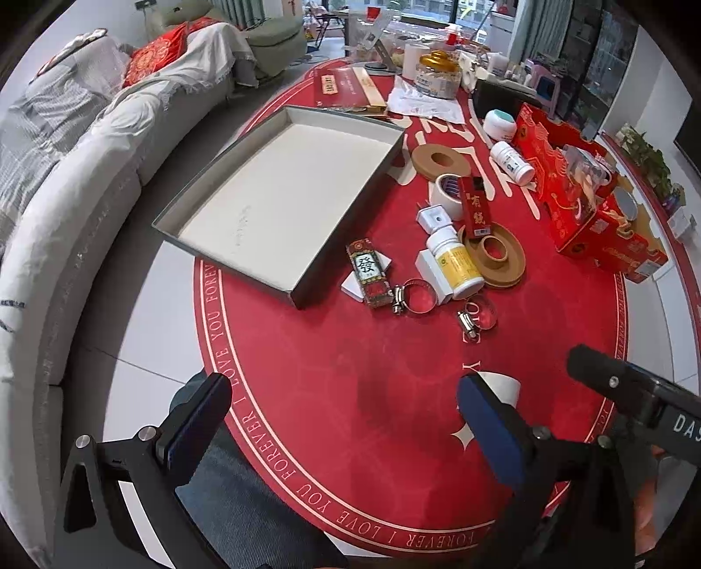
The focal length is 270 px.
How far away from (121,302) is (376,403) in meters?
0.963

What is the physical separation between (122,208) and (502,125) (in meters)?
1.100

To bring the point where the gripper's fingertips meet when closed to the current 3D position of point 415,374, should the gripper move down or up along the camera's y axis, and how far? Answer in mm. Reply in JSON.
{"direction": "down", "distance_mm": 28}

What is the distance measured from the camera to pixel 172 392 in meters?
0.611

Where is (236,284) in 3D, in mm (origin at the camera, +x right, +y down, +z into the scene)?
(-106, -15, 252)

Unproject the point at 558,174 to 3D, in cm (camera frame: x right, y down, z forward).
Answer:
(29.2, -17.0, 24.9)

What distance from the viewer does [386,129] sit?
32.4 cm

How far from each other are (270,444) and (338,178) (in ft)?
0.974

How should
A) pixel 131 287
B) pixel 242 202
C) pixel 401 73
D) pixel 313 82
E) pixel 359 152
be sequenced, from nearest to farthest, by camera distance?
pixel 242 202 < pixel 359 152 < pixel 313 82 < pixel 401 73 < pixel 131 287

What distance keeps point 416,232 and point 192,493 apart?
34.6 cm

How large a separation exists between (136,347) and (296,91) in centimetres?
84.6

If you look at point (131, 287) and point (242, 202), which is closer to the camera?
point (242, 202)

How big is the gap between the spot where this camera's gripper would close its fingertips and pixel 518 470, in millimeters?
93

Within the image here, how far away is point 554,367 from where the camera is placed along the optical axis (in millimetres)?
210

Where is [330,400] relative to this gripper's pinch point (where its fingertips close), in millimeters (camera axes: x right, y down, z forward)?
(-11, 47, 77)

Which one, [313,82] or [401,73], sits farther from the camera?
[401,73]

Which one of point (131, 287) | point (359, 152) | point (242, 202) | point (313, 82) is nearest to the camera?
point (242, 202)

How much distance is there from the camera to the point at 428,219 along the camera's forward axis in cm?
26.2

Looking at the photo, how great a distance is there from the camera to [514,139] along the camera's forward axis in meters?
0.367

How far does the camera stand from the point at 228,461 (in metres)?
0.191

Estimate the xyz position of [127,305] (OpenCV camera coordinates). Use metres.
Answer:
(-0.750, 0.020, 0.713)

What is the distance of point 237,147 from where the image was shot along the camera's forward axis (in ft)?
1.031

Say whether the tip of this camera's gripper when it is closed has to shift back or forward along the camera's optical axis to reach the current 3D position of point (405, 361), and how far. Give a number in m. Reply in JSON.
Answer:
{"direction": "forward", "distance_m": 0.089}

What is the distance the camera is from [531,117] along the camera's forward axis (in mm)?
290

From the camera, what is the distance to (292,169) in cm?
31.9

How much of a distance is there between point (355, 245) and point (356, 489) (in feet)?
0.698

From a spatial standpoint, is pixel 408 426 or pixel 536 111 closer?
pixel 408 426
